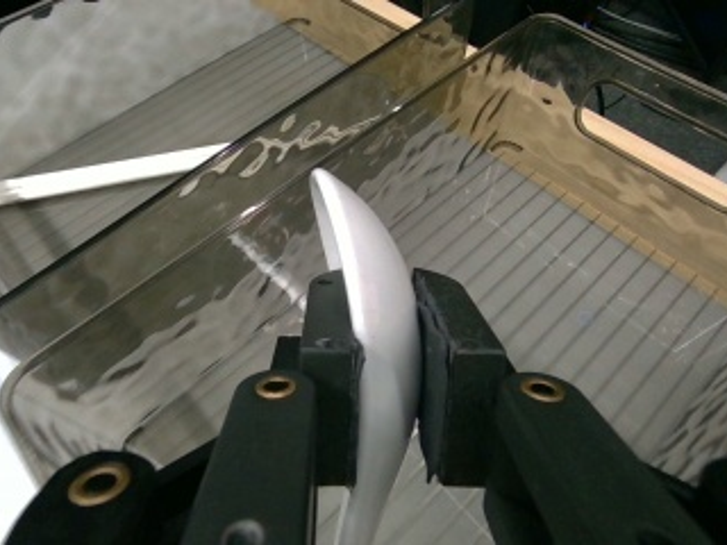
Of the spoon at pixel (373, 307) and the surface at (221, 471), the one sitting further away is the spoon at pixel (373, 307).
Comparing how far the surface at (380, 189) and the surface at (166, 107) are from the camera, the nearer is the surface at (380, 189).
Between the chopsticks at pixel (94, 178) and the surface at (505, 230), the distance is 0.22 m.
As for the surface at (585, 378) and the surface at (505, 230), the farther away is the surface at (505, 230).
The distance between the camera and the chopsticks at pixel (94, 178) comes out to 0.27 m.
